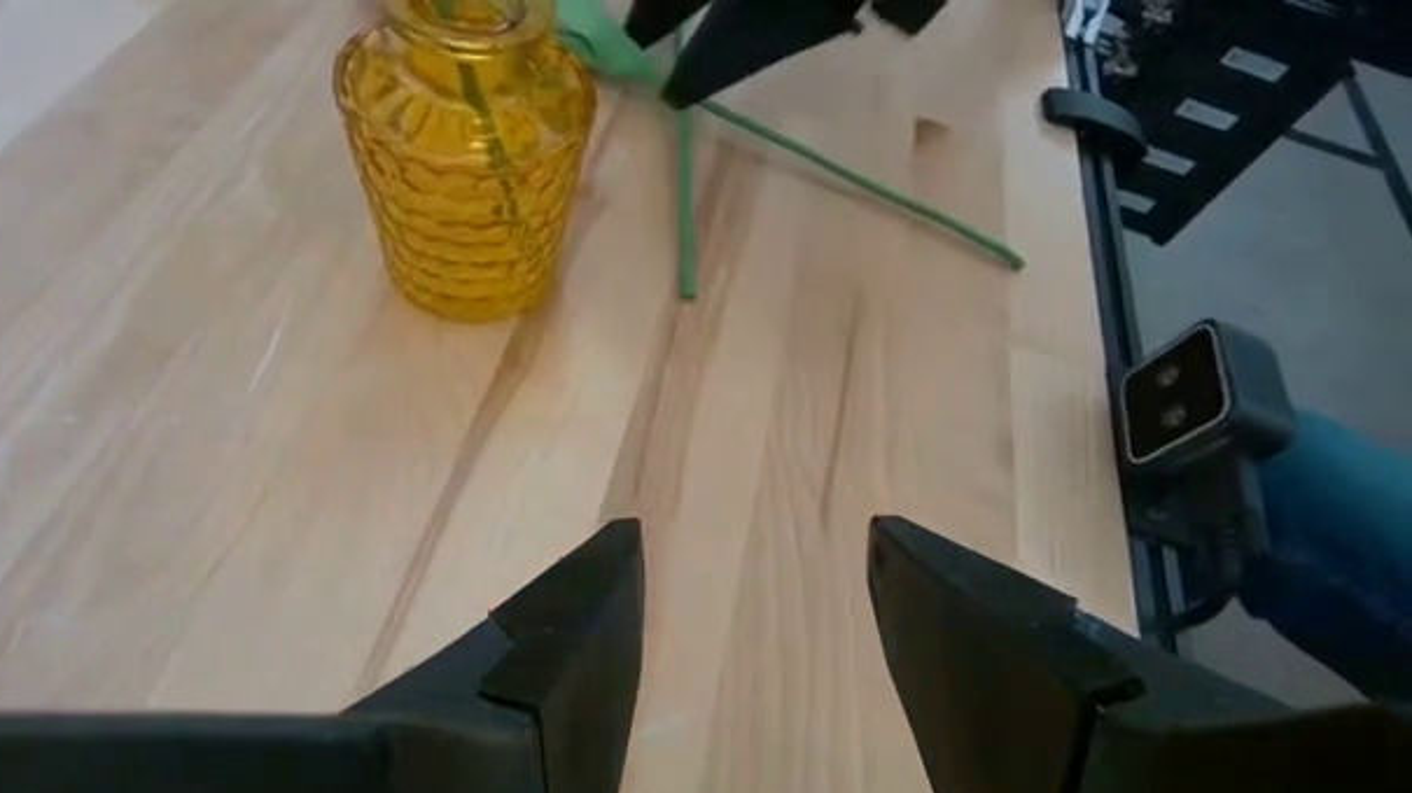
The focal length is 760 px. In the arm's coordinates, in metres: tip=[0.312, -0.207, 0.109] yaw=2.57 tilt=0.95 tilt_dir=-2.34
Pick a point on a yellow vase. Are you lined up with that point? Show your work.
Yellow vase: at (465, 89)
Spot straight below the gripper: (607, 724)
Gap right in the image ≈ -0.060 m
Gap up in the image ≈ 0.136 m
Image right, in the arm's axes = (cos(yaw), sin(yaw)) = (cos(2.57), sin(2.57)) = (-0.841, 0.541)
Image up, in the arm's axes = (-sin(yaw), cos(yaw)) = (-0.541, -0.841)
Move = gap right × image right + gap up × image up = -0.060 × (-0.841, 0.541) + 0.136 × (-0.541, -0.841) = (-0.023, -0.147) m
Target = tip + move = (0.312, -0.207) + (-0.023, -0.147) = (0.289, -0.354) m
Distance to move = √((-0.023)² + (-0.147)²) = 0.149 m
Lined up (within 0.02 m)? 0.149 ≥ 0.02, so no
